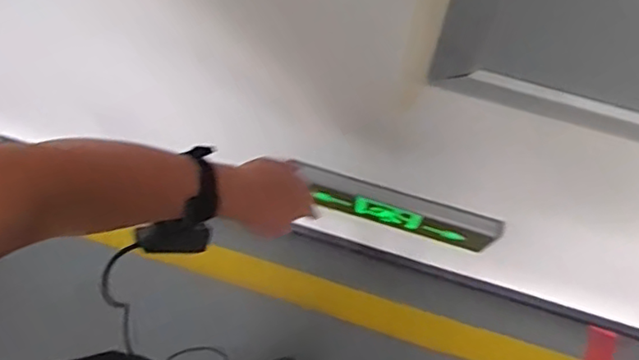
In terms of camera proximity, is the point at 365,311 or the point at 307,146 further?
the point at 365,311

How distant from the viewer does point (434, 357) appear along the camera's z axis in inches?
63.33

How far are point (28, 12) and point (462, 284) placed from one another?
1.180m

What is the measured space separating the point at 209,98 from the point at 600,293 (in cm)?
109.2

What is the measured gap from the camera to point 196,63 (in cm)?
76.7

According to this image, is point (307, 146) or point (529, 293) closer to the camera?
point (307, 146)

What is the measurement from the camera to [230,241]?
4.923 feet

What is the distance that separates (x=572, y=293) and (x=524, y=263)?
0.134 m

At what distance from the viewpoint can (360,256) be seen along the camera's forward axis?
1563mm

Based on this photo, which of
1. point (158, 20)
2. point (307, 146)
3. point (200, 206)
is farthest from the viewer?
point (307, 146)

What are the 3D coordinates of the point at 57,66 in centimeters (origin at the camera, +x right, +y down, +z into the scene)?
(-30.7, -13.2, 73.3)

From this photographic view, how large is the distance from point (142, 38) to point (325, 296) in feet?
3.340

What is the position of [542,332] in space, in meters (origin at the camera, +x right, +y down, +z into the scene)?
(0.548, 0.374, 1.536)

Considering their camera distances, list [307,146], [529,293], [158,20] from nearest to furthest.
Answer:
[158,20] → [307,146] → [529,293]

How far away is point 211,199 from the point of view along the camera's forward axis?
599 mm

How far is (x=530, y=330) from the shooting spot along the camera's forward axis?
154.3cm

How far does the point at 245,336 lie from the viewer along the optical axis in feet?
5.234

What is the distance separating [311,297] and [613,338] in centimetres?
73.4

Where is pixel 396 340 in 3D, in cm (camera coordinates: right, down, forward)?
(19.9, 41.6, 162.0)

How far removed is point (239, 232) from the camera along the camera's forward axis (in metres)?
1.484

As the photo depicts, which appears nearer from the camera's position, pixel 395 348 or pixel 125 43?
pixel 125 43

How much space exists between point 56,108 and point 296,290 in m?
0.940

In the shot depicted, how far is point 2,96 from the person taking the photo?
2.444 ft
